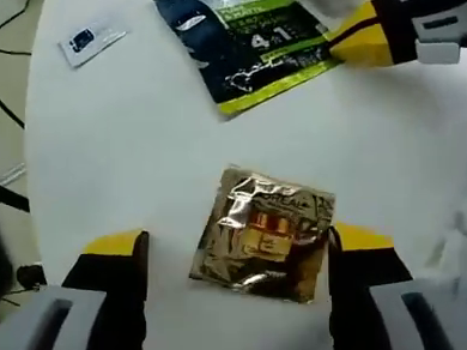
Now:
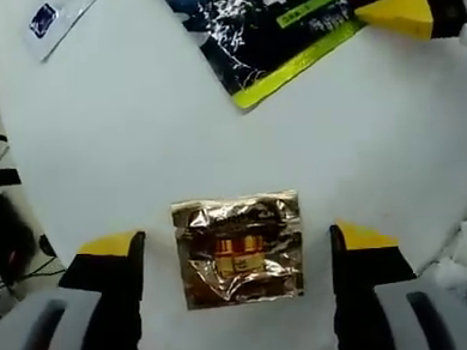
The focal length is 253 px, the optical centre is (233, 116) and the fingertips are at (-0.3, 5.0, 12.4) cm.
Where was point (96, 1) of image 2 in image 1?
[127, 34]
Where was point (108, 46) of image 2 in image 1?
[130, 64]
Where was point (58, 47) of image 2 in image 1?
[90, 60]
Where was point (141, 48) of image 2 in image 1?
[155, 69]
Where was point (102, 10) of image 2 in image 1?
[130, 41]
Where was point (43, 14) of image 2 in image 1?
[83, 36]
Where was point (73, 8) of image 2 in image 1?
[109, 35]
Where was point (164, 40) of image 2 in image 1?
[175, 66]
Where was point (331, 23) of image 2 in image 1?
[304, 61]
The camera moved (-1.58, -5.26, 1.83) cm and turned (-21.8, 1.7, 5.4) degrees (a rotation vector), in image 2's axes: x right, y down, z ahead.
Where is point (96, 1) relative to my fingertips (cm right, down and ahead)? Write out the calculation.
Match in image 1: (127, 34)
Lens distortion: too large to triangulate
Depth ≈ 13.5 cm
Right of the camera ≈ -8.9 cm
Down from the camera ≈ -7.4 cm
Offset = (right, down, depth) - fingertips = (-8.9, -7.4, 13.5) - (-0.3, 5.0, 12.4) = (-8.6, -12.4, 1.1) cm
Between the fingers? no
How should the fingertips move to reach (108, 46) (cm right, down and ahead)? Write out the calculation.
Match in image 1: (130, 64)
Lens distortion: large, but it has little effect on this depth
Corrected for the turn = (130, 64) rotated by (21.8, -1.7, -5.4) degrees = (93, -39)
Parallax in y = -39 - 46 = -85 px
Pixels from centre = -39 - 116 = -155 px
Depth = (focal length * move down - pixels from centre * move ahead) / parallax = (253 * (-5.26) - (-155) * 1.83) / (-85) = (-1330.78 - (-283.65)) / (-85) = -1047.13 / (-85) = 12.3 cm
Right of the camera ≈ -6.8 cm
Down from the camera ≈ -3.9 cm
Offset = (right, down, depth) - fingertips = (-6.8, -3.9, 12.3) - (-0.3, 5.0, 12.4) = (-6.5, -8.9, -0.1) cm
Between the fingers? no
